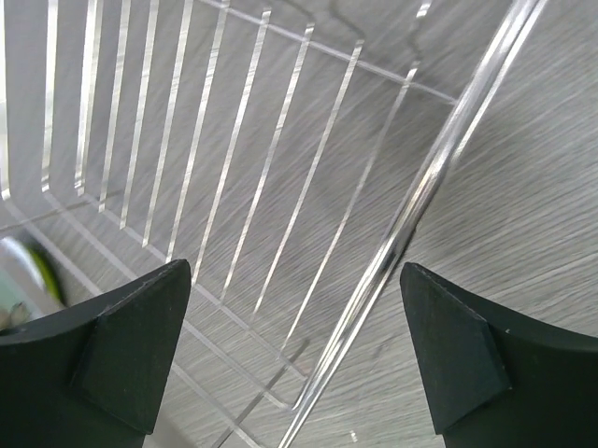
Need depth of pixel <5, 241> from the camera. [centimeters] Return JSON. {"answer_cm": 46.9}
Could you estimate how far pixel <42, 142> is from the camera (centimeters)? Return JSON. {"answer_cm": 41.0}
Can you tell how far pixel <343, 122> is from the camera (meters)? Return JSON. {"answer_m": 0.221}
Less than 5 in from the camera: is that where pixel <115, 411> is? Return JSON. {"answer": true}
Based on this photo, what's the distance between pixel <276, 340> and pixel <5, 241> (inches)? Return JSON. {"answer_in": 16.2}
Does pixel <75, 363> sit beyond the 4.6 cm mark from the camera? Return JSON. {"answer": true}
